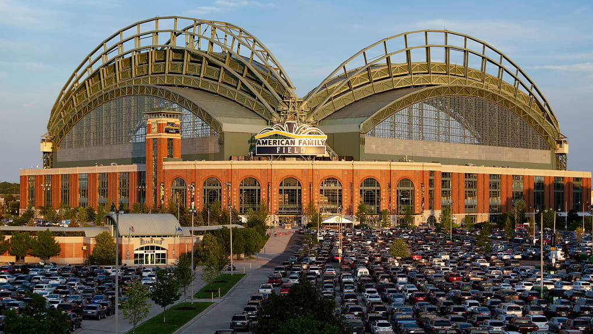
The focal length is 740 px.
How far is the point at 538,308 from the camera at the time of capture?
51893mm

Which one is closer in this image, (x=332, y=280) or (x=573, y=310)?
(x=573, y=310)

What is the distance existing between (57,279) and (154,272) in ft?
35.6

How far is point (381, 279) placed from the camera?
71.6 m

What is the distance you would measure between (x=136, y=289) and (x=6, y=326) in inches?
495

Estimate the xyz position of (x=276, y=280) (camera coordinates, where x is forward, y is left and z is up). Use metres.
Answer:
(72.95, 2.03, -11.24)

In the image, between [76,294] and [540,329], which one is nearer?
[540,329]

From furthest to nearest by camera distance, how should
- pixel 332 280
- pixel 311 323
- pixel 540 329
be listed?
1. pixel 332 280
2. pixel 540 329
3. pixel 311 323

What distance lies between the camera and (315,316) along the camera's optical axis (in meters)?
39.8

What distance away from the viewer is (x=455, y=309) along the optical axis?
173ft

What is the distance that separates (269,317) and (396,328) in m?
11.2

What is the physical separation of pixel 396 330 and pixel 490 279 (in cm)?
2583

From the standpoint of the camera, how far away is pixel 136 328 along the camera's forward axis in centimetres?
5180

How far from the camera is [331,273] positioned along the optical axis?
7513 centimetres

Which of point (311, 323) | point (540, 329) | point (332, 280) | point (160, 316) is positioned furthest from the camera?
point (332, 280)

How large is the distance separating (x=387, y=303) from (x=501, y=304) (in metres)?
10.8

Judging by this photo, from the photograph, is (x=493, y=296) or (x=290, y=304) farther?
(x=493, y=296)

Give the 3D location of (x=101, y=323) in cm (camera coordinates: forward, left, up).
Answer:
(5503, 1459, -1168)

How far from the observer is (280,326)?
37945 millimetres

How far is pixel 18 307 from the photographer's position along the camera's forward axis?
179ft

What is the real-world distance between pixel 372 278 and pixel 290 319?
3897 cm

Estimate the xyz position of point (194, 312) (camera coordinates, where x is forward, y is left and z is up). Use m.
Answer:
(58.52, 8.11, -11.53)

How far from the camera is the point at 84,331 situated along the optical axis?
169ft
